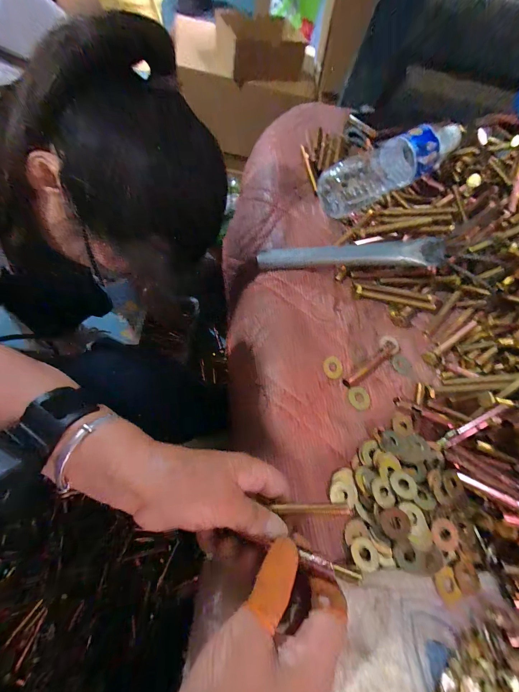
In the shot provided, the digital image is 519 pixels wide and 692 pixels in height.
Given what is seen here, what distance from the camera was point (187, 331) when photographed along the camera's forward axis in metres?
0.822

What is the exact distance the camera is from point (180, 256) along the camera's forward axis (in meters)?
0.681

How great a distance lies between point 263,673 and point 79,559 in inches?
22.58

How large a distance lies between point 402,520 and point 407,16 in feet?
2.057

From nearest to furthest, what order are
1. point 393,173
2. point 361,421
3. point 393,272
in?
point 361,421 < point 393,272 < point 393,173

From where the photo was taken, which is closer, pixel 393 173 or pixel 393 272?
pixel 393 272

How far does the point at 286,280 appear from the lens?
0.350 meters

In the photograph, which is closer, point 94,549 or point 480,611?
point 480,611

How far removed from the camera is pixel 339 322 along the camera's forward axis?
0.336 metres

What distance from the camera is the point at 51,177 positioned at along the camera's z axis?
0.255 metres

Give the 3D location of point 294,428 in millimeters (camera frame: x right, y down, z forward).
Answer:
(35, 81, 276)

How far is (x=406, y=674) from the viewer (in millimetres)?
208

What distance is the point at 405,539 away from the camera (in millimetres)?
244

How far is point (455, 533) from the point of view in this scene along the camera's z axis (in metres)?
0.250

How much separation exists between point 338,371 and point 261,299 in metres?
0.128

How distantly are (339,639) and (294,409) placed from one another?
0.161 m

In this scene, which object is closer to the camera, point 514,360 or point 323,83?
point 514,360

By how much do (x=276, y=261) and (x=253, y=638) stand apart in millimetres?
332

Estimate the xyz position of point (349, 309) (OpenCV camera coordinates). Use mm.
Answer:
(110, -45, 344)

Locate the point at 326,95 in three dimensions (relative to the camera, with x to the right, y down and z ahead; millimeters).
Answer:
(149, -555, 619)

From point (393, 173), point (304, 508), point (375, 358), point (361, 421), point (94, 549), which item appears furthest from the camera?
point (94, 549)

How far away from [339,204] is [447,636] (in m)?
0.452

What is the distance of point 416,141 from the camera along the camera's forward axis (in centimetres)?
35.8
